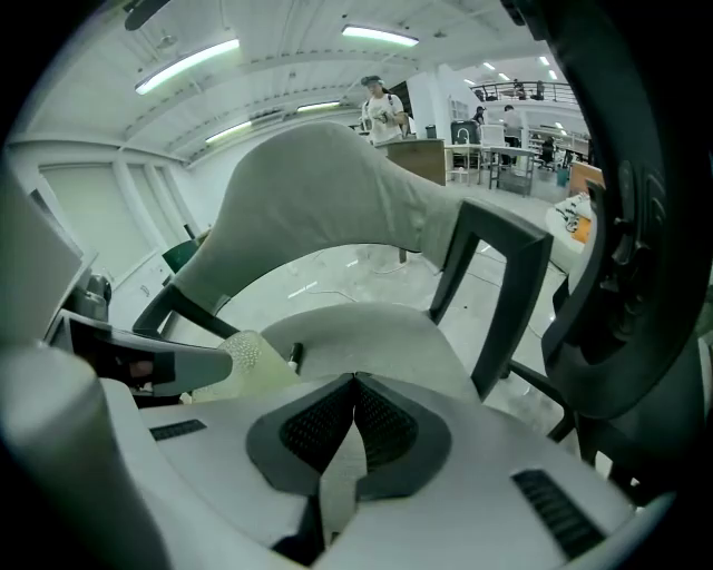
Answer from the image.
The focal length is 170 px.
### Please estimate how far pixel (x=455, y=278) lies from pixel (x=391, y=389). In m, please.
0.194 metres

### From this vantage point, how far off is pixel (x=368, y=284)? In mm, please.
1073 millimetres

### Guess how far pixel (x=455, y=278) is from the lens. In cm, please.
21.9 centimetres

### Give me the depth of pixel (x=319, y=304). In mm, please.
1043 millimetres

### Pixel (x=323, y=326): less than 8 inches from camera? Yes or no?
No

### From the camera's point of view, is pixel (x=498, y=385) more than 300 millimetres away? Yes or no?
Yes

